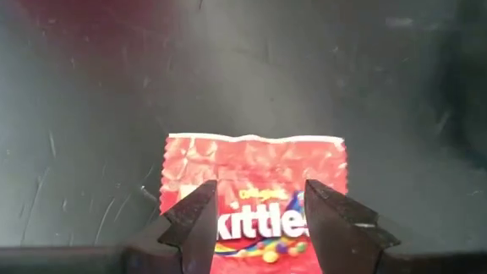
[request] Would you say the red packet at [259, 167] is less than 4.1 cm from the gripper's fingertips?
[reply] Yes.
